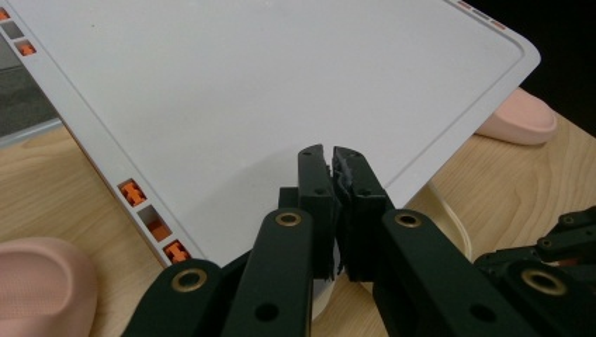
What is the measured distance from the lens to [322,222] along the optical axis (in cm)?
7.7

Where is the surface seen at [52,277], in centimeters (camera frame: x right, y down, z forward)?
(-16.2, 7.2, 20.0)

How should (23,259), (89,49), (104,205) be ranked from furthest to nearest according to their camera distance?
(104,205), (23,259), (89,49)

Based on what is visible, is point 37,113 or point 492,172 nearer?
point 492,172

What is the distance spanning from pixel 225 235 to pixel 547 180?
433 mm

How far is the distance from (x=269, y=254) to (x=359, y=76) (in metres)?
0.114

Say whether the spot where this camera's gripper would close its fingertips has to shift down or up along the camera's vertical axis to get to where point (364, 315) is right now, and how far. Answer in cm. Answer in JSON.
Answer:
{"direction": "down", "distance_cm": 11.9}

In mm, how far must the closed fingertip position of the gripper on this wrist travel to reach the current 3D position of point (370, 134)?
32

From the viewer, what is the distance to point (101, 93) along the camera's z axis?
0.118m

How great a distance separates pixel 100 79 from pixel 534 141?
1.538ft

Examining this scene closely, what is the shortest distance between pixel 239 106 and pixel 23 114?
132.4cm

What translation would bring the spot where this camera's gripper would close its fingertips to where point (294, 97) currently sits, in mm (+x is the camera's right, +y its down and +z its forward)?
(-11, -31, 13)

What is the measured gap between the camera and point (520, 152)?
39.2cm

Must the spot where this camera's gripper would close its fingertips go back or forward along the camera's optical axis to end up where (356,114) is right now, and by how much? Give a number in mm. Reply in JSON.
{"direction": "forward", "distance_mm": 24}

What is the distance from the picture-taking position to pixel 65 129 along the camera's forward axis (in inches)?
11.85

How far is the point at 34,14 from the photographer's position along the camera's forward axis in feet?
0.443

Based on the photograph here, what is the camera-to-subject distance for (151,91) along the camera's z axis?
0.123 metres

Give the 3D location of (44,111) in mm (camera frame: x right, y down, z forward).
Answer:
(-892, -201, 1063)

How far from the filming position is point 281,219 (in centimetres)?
7.4

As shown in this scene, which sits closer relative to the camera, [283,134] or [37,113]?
[283,134]

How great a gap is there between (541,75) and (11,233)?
833 millimetres

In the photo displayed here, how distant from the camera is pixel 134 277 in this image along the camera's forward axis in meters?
0.238

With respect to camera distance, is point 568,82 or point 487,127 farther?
point 568,82

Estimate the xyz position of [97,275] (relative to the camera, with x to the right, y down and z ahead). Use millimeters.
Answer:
(-155, 83, 234)

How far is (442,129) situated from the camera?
0.138 m

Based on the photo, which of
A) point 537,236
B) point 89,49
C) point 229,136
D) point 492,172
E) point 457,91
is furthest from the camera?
point 492,172

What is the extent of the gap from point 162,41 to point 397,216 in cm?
13.0
